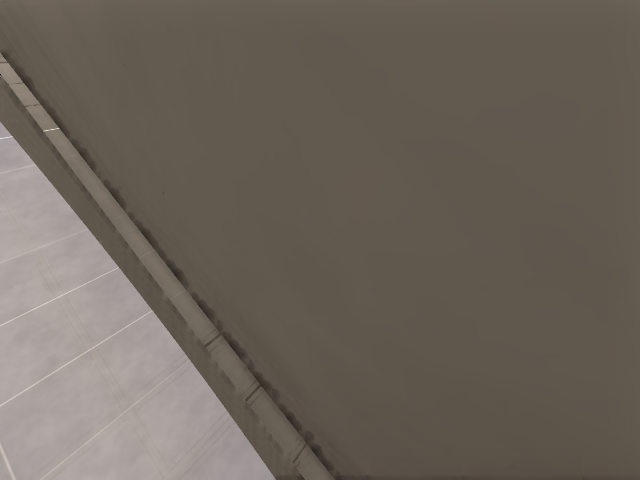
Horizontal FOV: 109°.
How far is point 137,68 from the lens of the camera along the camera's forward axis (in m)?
0.195

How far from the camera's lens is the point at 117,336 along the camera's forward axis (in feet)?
3.317

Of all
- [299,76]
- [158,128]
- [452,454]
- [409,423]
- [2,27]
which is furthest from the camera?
[2,27]

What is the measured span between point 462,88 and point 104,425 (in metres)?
1.364

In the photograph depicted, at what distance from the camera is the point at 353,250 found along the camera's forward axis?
0.125 metres

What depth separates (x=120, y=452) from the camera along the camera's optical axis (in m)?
0.830

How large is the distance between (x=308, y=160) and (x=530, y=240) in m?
0.090

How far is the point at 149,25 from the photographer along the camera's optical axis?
0.486ft

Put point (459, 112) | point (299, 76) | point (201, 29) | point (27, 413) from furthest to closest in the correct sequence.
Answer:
point (27, 413) > point (201, 29) > point (299, 76) > point (459, 112)

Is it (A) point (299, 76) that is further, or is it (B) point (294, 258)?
(B) point (294, 258)

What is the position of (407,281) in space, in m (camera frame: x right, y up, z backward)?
(0.041, -0.020, -0.109)

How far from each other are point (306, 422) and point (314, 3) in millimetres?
793

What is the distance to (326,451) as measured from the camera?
65.1cm

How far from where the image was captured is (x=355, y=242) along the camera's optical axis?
12.0 centimetres

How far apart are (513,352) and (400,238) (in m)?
0.061

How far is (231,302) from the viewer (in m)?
0.465

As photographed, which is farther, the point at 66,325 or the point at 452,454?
the point at 66,325

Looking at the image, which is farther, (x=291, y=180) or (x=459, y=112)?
(x=291, y=180)

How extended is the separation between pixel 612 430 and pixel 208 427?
1.218 meters

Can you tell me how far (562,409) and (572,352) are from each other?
0.033 metres

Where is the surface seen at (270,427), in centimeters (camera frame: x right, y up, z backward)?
(-20.9, -79.1, -97.4)

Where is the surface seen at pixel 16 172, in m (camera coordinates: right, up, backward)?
(-1.712, 0.381, -1.302)

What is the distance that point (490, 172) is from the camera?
0.217 ft
